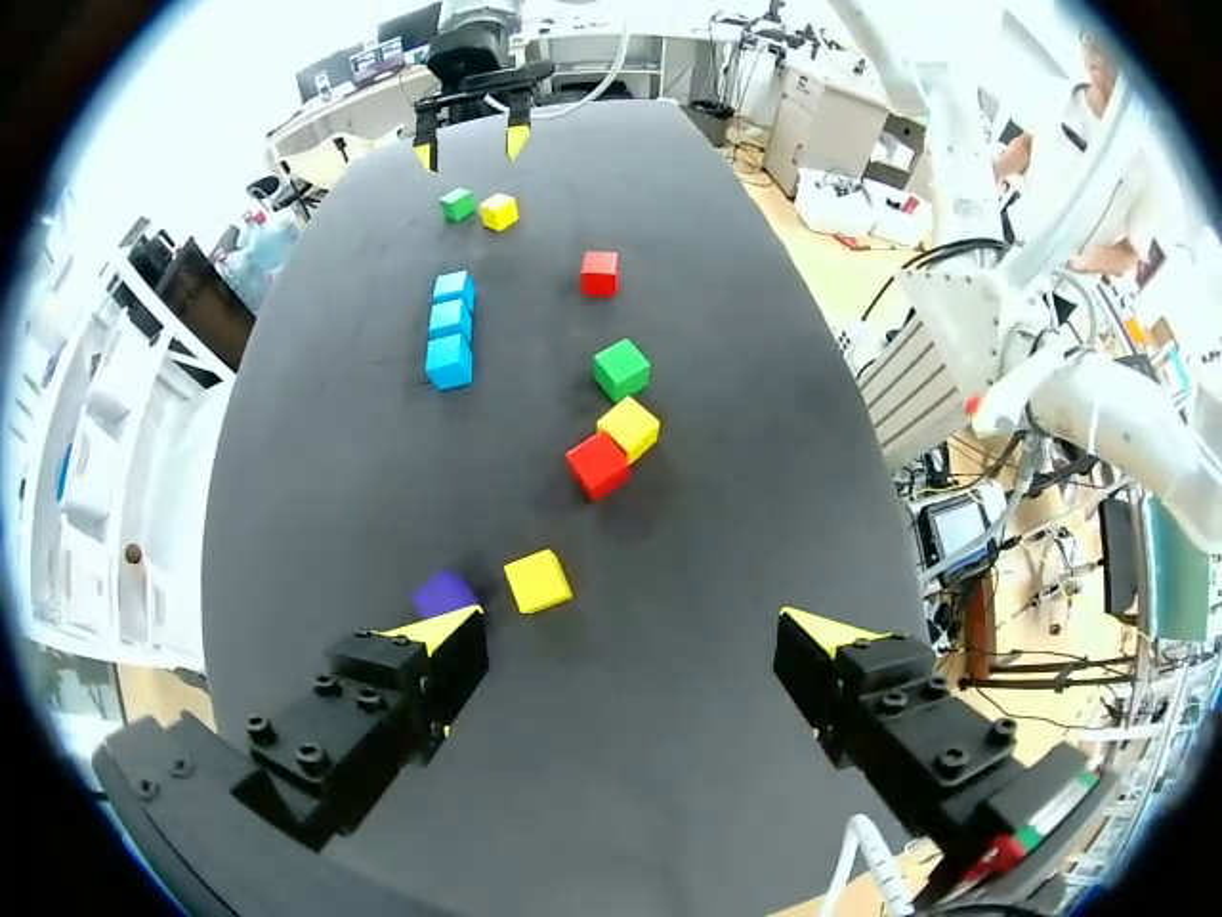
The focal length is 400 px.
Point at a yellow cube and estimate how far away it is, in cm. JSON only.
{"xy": [537, 577], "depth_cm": 22.8}
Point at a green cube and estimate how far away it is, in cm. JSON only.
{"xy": [621, 367], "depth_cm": 28.0}
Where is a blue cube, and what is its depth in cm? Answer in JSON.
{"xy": [447, 358], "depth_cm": 27.9}
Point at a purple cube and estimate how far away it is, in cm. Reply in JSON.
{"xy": [447, 593], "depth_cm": 22.1}
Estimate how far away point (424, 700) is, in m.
0.067
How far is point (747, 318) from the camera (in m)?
0.339
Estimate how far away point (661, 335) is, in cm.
32.8
